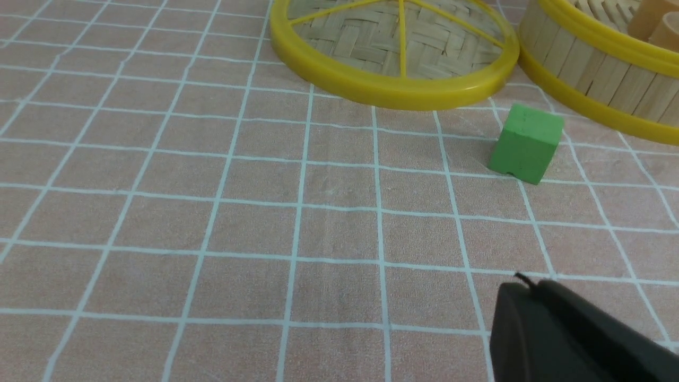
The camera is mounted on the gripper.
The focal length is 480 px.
Looking through the camera, the green cube near 526,144 is about 12.1 inches away.
As far as I can tell, point 64,254 is 9.7 inches from the camera.
Seen from the camera, of point 224,333 and point 93,46 the further one is point 93,46.
